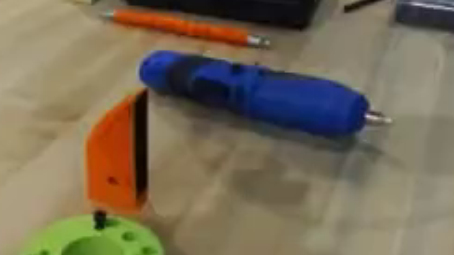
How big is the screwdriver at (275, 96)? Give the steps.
Real size ≈ 22.2 cm
Edges: (142, 65), (387, 122)
Size in the image = √((387 - 142)² + (122 - 65)²) = 252 px
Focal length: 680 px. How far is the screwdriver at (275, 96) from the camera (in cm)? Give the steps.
Distance = focal length × real size / size in the image = 680 × 22.2 / 252 = 59.9 cm
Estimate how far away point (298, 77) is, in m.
0.569
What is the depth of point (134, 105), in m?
0.439
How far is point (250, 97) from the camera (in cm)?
56.8
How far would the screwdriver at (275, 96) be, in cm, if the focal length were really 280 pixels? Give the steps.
Distance = focal length × real size / size in the image = 280 × 22.2 / 252 = 24.7 cm
